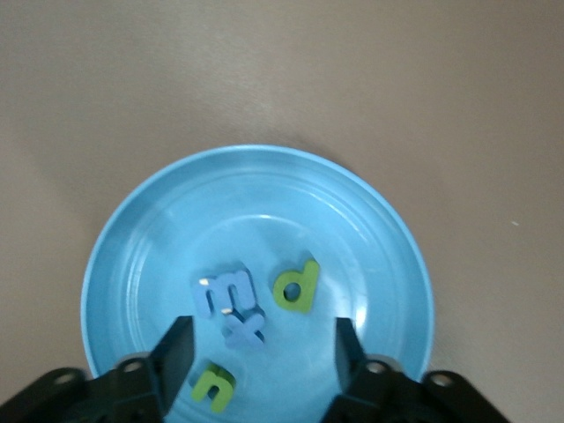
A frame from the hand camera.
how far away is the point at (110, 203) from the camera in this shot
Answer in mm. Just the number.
214
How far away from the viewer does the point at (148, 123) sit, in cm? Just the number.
20.9
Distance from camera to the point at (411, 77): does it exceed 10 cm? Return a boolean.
true
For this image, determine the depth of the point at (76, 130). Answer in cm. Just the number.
21.0
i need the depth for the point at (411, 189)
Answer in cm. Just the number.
21.0
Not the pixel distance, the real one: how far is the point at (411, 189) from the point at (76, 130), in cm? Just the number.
21.1
